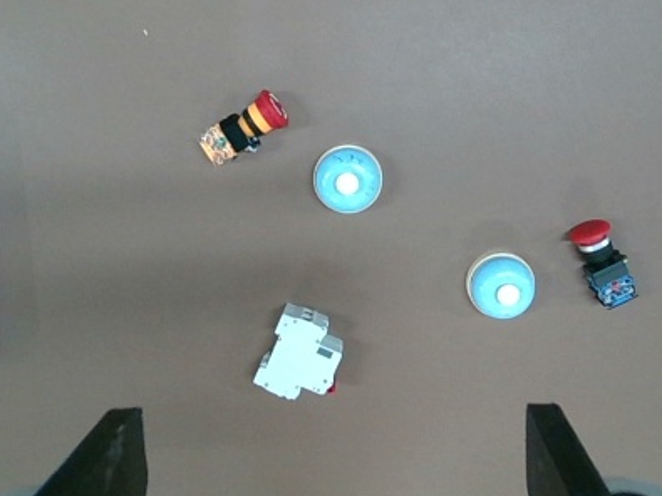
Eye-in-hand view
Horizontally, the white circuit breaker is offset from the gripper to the left.
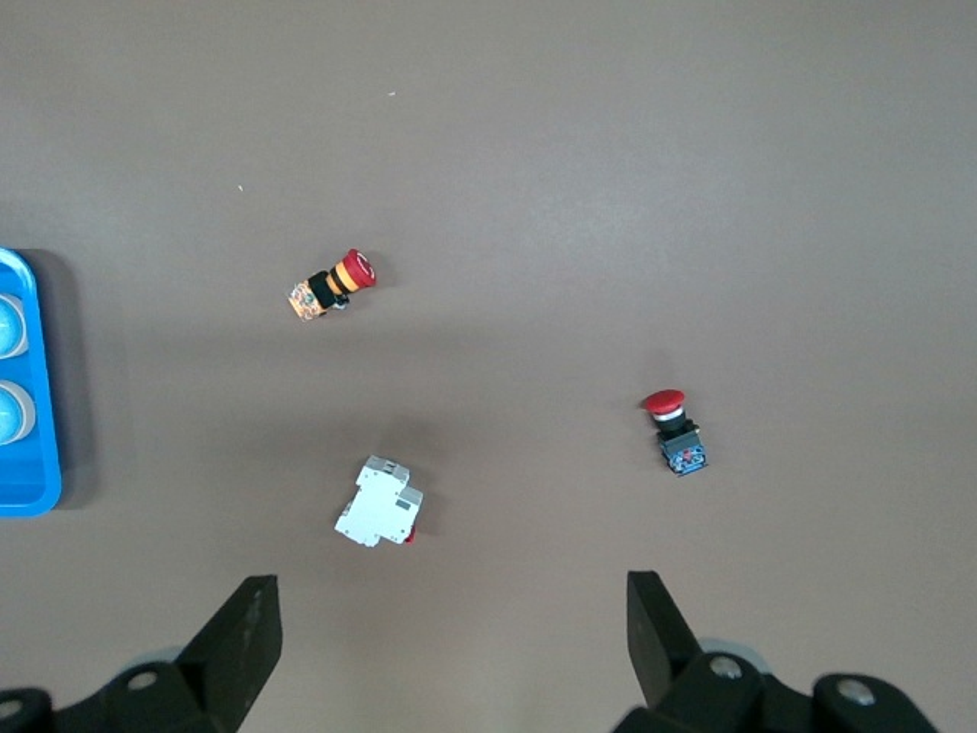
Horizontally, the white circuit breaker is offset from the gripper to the left.
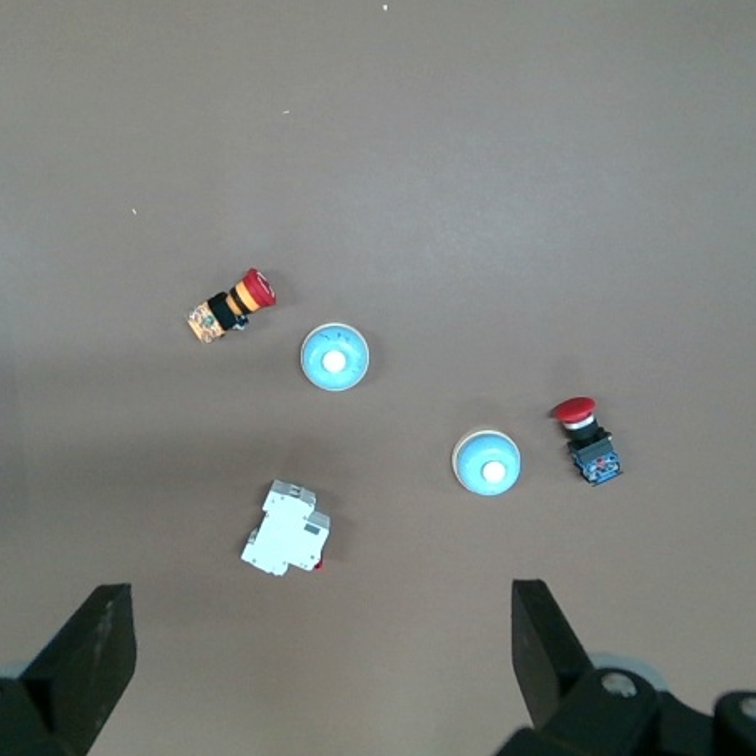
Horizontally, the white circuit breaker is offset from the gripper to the left.
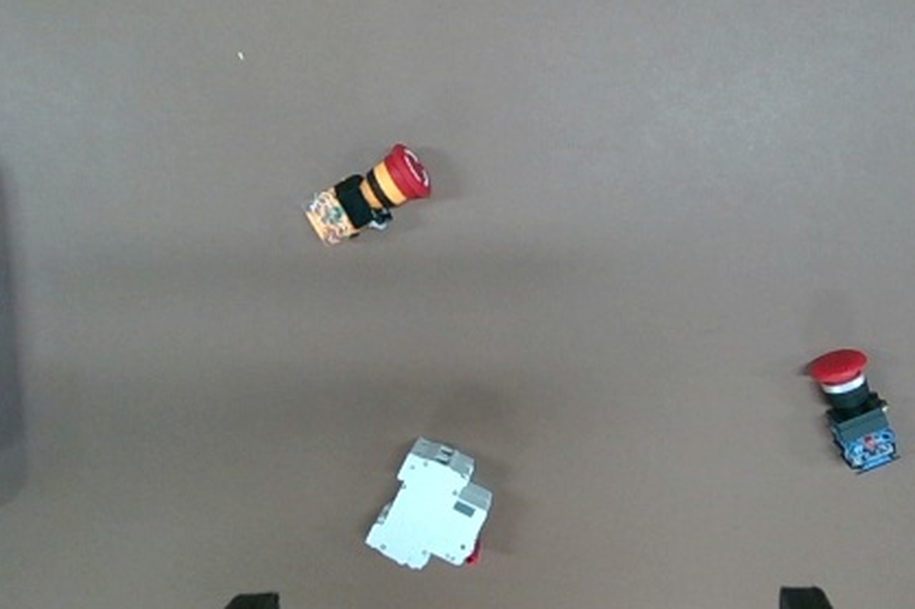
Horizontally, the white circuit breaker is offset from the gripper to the left.
